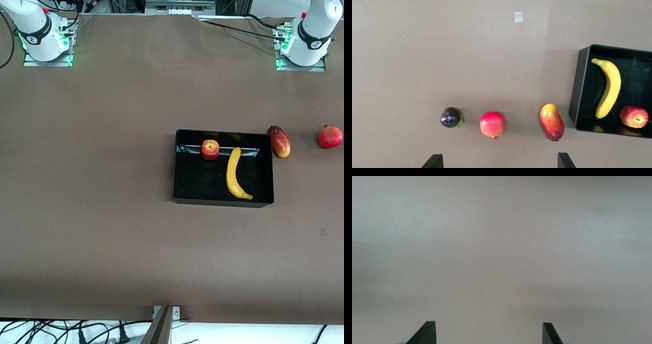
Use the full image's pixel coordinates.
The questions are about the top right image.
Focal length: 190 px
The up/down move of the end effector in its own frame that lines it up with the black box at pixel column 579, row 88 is 0.7 inches up.
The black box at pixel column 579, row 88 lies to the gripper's right.
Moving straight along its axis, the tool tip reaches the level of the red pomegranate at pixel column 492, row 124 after 15.9 inches.
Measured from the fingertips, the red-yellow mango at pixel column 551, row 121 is 17.3 inches away.
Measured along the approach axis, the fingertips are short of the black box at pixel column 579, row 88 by 15.0 inches.
